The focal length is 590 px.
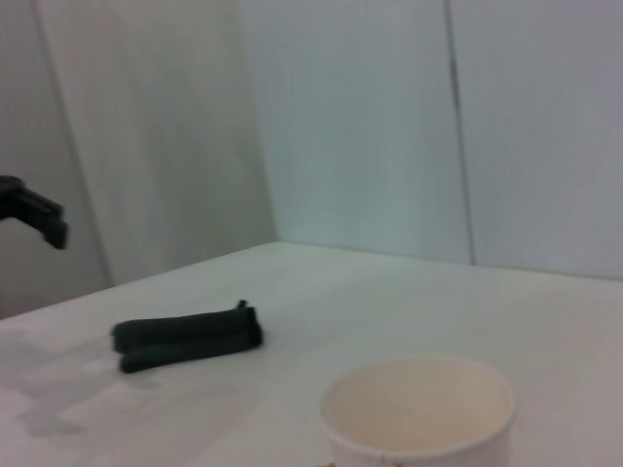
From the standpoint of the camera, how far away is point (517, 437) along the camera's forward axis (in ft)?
1.061

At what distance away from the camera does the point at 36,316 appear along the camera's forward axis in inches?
27.76

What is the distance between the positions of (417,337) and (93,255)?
161.6 cm

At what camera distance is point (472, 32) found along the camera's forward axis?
57.4 cm

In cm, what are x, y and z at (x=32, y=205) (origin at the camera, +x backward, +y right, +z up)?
(-48.1, -23.0, 2.4)

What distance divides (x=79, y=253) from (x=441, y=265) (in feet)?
4.894

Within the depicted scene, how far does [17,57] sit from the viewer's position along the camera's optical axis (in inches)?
67.12

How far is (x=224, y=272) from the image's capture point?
0.784 m

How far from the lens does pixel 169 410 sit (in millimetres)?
419

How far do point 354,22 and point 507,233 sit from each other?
0.991 ft

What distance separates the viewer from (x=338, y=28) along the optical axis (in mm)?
717

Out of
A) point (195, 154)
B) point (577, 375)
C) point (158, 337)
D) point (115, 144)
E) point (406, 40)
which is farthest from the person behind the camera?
point (115, 144)

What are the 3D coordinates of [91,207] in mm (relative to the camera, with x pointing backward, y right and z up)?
(-1896, -722, 88)

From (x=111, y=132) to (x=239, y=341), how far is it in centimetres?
133.1

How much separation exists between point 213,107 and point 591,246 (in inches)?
35.39

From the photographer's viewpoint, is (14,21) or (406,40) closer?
(406,40)

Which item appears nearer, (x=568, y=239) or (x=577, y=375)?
(x=577, y=375)

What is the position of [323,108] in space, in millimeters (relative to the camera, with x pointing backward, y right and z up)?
(-775, 7, 167)

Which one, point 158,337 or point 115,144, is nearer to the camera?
point 158,337

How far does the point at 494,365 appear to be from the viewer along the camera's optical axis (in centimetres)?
41.1

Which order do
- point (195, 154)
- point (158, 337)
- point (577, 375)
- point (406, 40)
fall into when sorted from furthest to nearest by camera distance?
1. point (195, 154)
2. point (406, 40)
3. point (158, 337)
4. point (577, 375)

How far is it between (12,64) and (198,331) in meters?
1.536

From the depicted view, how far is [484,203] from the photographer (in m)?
0.616
